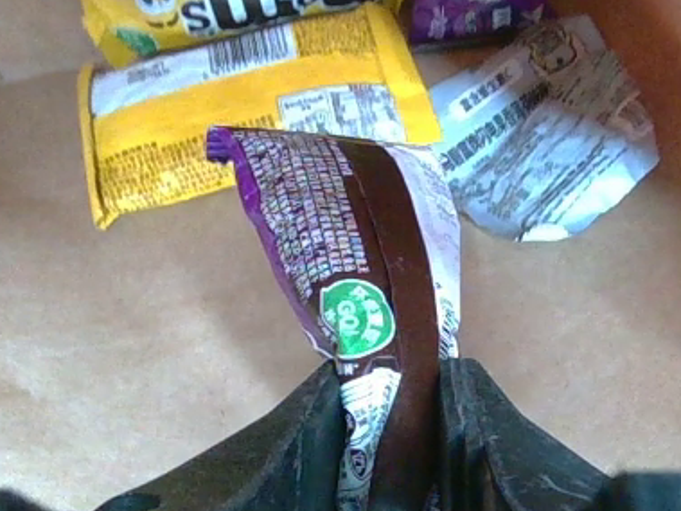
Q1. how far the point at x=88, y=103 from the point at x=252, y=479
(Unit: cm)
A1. 22

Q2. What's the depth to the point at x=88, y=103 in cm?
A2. 27

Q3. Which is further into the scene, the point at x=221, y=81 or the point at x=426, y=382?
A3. point at x=221, y=81

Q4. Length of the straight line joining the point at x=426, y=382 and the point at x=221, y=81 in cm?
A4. 16

